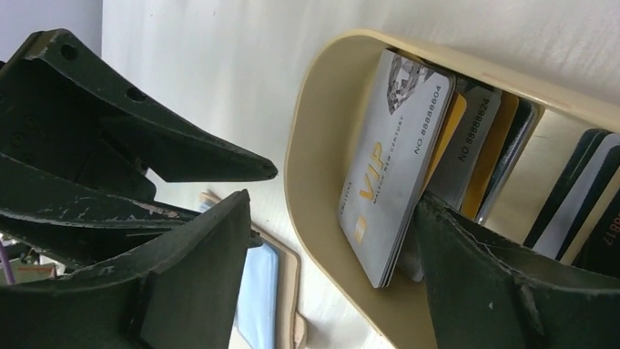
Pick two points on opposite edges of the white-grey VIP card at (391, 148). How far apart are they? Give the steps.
Actual size ~ 8.5 cm
Opposite edges: (357, 257), (419, 64)
Apparent size = sqrt((419 - 357)**2 + (257 - 64)**2) = 203 px
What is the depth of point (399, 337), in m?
0.142
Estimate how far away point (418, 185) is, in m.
0.140
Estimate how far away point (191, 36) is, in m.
0.384
